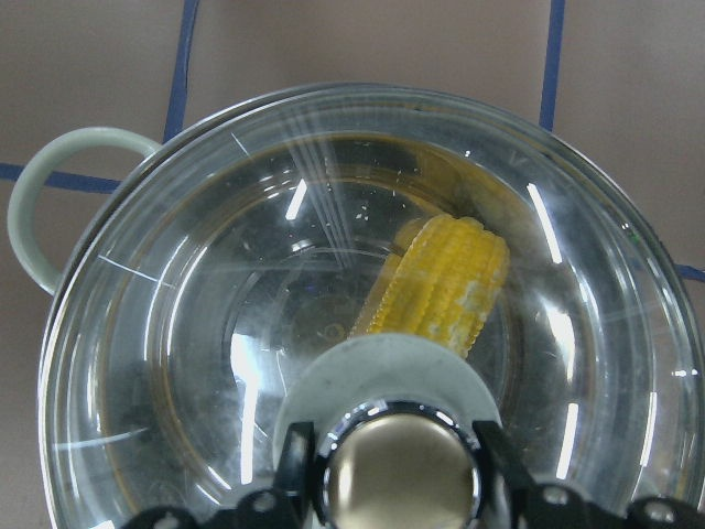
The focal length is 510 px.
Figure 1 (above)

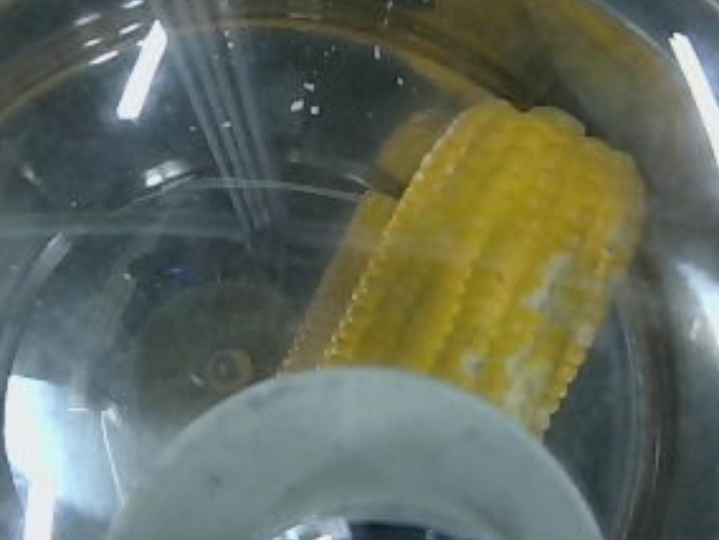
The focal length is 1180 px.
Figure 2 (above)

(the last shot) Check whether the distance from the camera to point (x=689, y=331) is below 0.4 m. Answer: yep
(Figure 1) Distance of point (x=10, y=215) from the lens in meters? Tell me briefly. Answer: Close to 0.196 m.
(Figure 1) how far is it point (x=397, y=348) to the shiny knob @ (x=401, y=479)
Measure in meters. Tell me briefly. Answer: About 0.038 m.
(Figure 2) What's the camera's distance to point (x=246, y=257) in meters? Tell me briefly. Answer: Roughly 0.277 m.
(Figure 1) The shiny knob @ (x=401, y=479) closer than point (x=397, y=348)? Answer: yep
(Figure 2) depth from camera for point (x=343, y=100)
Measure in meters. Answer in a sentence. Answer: That's 0.255 m.
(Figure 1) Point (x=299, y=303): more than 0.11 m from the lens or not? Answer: yep
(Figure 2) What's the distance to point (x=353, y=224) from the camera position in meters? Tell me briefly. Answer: Looks like 0.264 m.
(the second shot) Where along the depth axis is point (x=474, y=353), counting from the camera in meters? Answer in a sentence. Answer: The depth is 0.245 m.
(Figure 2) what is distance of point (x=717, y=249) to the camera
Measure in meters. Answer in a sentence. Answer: It's 0.240 m away.
